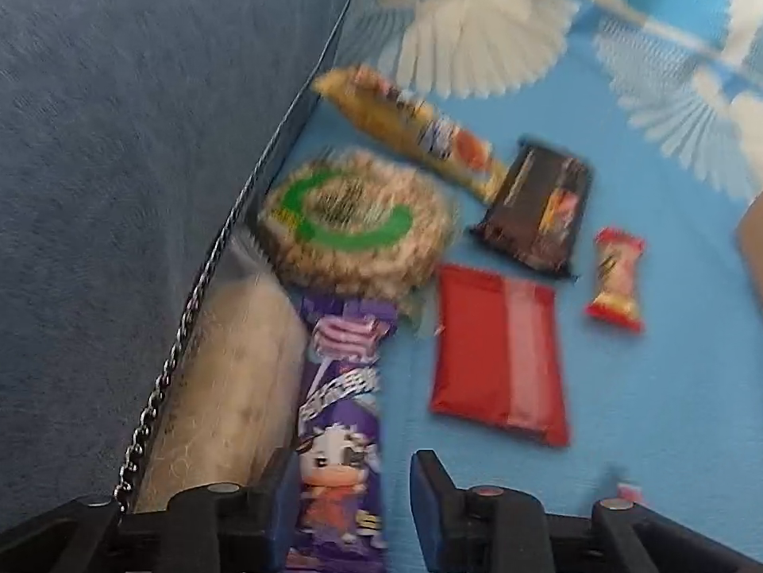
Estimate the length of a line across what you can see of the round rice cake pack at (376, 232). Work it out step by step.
Actual size ≈ 8.0 cm
Edge pixels: (268, 196), (442, 254)
Size in the image = sqrt((442 - 268)^2 + (254 - 196)^2) = 183 px
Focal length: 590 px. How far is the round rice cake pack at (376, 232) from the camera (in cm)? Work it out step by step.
Distance = focal length * actual size / size in the image = 590 * 8.0 / 183 = 25.8 cm
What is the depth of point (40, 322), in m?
0.095
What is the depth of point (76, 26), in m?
0.105
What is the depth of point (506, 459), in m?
0.211
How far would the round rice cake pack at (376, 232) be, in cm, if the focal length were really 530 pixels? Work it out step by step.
Distance = focal length * actual size / size in the image = 530 * 8.0 / 183 = 23.2 cm
